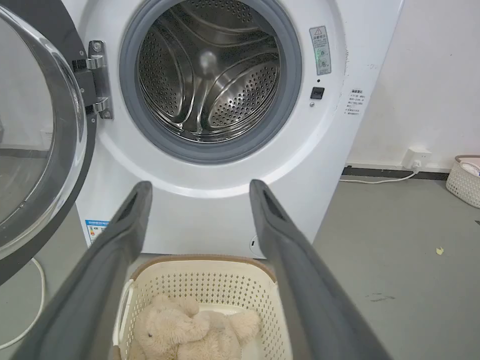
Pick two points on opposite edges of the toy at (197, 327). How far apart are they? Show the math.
True size ≈ 24.3 cm
Edge pixels: (134, 327), (259, 327)
Size in the image = 259 − 134 = 125 px
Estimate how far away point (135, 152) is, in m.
0.524
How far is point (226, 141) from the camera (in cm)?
53.5
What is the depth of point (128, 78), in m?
0.448
